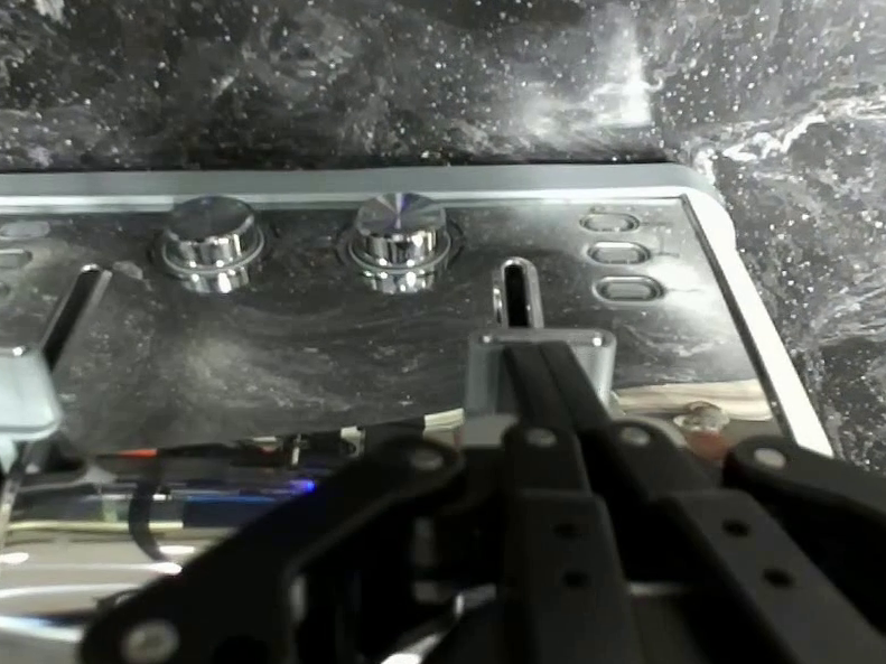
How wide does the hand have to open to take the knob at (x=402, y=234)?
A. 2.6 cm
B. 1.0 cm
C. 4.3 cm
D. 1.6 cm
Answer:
A. 2.6 cm
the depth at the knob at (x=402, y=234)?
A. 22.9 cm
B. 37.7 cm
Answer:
A. 22.9 cm
